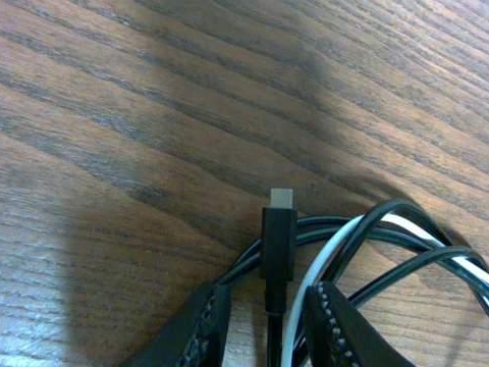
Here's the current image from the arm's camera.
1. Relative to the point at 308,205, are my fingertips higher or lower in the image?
lower
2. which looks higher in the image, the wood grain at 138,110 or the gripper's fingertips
the wood grain at 138,110
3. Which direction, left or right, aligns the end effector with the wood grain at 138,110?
left
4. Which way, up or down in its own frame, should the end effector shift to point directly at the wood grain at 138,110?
up
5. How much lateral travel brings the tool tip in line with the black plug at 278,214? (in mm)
4 millimeters to the right
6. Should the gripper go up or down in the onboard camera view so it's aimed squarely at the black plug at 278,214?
up
